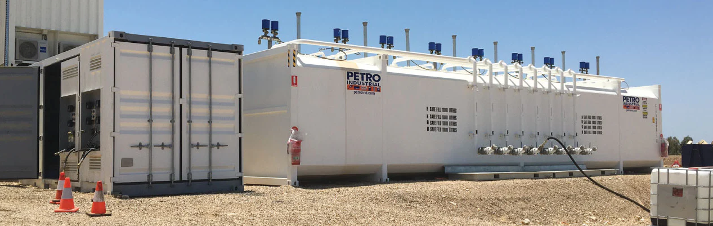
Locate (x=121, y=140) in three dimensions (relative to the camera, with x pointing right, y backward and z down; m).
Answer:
(-3.73, -10.82, 0.44)

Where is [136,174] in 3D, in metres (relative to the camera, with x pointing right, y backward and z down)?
(-3.56, -10.99, 1.00)

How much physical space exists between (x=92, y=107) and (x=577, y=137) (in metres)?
12.9

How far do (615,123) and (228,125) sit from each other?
12.9 metres

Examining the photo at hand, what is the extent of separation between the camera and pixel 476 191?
13195 millimetres

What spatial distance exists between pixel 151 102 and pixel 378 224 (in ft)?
14.5

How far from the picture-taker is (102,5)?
17.0 meters

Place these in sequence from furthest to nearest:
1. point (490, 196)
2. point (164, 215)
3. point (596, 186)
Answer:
point (596, 186), point (490, 196), point (164, 215)

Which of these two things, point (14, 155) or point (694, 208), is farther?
point (14, 155)

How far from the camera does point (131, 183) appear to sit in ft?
35.8

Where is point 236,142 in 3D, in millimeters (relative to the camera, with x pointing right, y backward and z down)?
(-2110, -11977, 525)

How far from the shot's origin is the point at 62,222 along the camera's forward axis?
8016 mm

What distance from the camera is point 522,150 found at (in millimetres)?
17031

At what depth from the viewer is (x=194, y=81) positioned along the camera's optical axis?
11.6m

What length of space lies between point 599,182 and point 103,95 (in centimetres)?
1167

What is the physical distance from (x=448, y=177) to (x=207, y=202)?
696 cm

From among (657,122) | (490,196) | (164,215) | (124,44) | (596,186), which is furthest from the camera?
(657,122)

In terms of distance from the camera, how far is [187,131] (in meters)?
11.4

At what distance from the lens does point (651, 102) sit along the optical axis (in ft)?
70.3

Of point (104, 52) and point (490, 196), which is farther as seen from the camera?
point (490, 196)

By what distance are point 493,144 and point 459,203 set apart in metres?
5.01

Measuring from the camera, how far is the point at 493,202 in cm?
1275

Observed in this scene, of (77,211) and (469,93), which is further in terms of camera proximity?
(469,93)
